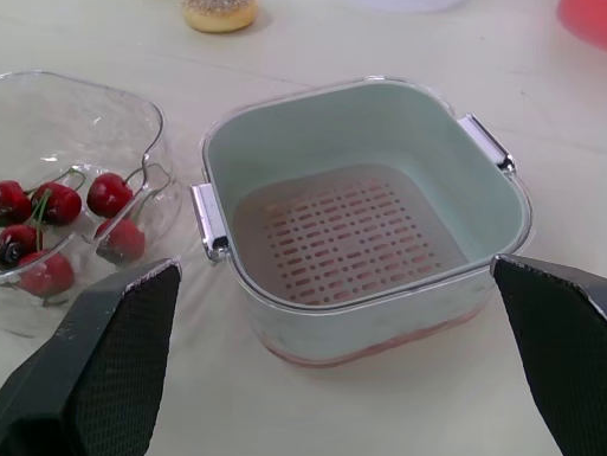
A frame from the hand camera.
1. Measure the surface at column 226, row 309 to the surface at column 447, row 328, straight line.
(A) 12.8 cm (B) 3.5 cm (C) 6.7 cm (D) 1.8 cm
A
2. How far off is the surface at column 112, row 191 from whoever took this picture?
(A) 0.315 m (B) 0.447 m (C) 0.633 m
A
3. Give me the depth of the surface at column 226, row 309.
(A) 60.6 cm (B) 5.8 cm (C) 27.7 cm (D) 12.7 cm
C
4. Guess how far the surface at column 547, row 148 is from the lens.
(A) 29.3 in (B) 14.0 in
B
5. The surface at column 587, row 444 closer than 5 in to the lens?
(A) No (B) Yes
B
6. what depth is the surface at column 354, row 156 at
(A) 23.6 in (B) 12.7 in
B
